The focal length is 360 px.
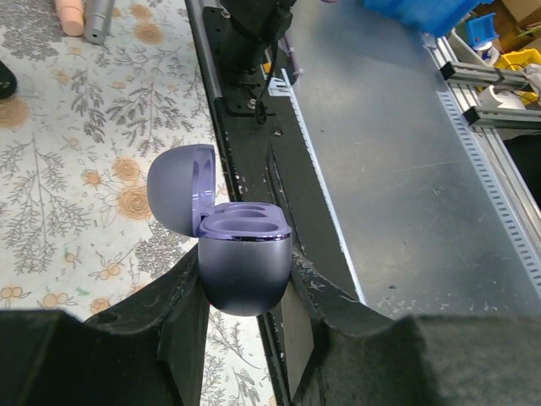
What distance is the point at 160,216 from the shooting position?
98 millimetres

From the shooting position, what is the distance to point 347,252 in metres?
0.476

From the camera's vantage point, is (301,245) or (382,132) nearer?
(301,245)

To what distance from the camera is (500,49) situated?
280.8cm

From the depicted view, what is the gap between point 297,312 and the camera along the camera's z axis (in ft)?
0.259

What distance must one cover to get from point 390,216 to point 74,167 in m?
0.417

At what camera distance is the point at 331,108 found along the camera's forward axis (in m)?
0.581

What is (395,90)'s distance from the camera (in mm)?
673

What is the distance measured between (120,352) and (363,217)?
50.0 cm

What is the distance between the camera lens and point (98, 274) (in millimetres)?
345

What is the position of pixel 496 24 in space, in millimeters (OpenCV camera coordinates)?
(1770, -1397, 2938)

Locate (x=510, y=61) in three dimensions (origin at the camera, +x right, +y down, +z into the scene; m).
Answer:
(1.665, -0.983, 2.601)

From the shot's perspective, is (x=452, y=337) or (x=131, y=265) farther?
(x=131, y=265)

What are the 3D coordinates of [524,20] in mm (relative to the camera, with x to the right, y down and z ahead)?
(1920, -1381, 2850)

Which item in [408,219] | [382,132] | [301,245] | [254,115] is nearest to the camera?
[301,245]

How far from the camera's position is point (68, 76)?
42.1cm

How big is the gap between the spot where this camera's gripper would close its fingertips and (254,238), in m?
0.056

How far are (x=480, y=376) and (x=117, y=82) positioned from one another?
19.44 inches

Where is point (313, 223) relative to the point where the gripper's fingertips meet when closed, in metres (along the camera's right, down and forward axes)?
(0.064, 0.006, 0.323)

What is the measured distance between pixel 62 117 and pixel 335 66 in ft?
1.440

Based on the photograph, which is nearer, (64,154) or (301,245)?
(64,154)

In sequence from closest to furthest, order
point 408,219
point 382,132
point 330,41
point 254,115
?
point 254,115 → point 408,219 → point 382,132 → point 330,41

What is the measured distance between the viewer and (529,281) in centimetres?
60.2

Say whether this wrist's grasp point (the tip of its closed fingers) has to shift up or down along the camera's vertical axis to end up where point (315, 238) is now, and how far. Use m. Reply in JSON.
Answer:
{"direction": "down", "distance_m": 0.025}

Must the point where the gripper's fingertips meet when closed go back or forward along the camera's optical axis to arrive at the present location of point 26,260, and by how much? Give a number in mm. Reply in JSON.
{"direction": "forward", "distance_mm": 176}

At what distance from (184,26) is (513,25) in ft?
10.740

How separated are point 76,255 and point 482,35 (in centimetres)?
290.5
